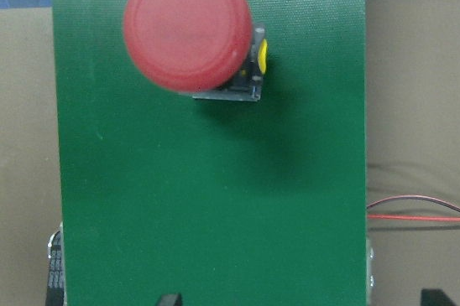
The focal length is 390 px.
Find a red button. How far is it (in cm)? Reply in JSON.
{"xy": [187, 20], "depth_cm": 11.3}
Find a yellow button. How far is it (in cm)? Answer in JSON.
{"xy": [262, 54], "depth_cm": 16.1}
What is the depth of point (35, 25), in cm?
26.2
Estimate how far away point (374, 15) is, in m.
0.250
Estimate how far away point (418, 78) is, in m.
0.251
